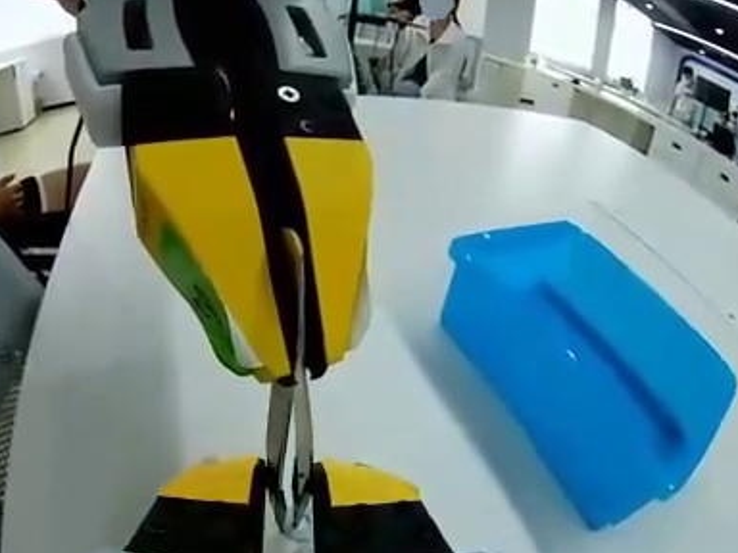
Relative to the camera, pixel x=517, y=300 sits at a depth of 0.18 metres.
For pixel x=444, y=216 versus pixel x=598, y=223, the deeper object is pixel x=598, y=223.
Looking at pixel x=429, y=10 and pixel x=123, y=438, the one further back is pixel x=429, y=10.
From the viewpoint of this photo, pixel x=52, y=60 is 2.83 metres away.
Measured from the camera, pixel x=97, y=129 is 0.07 metres away.
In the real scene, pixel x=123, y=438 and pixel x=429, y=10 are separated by 2.26 metres, point to point.
